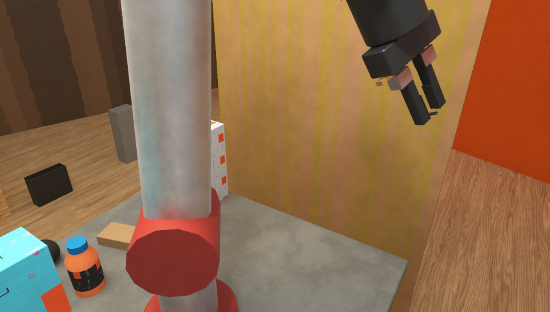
Okay, how far behind the bottle @ (83, 268) does the box @ (116, 236) sit in cm? Number only. 13.0
Distance from camera: which is greater, the spot at pixel (89, 257) or the spot at pixel (49, 310)? spot at pixel (89, 257)
Depth to the spot at pixel (30, 303), please. Give it in cm. Number only. 41.3
Q: distance between the bottle @ (83, 268) and the box @ (116, 236) in cm? Number only. 13.2
